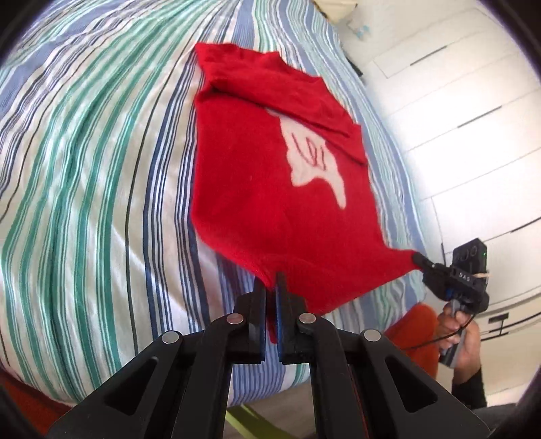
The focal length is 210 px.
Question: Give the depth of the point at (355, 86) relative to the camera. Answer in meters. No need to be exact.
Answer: 0.70 m

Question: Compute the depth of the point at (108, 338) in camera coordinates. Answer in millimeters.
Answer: 92 mm

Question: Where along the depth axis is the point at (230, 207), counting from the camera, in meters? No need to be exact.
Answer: 0.19 m

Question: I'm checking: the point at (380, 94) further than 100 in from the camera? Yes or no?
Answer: No

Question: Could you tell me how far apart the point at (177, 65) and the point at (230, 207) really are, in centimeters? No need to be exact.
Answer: 22 cm

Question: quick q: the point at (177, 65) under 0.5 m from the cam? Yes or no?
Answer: Yes

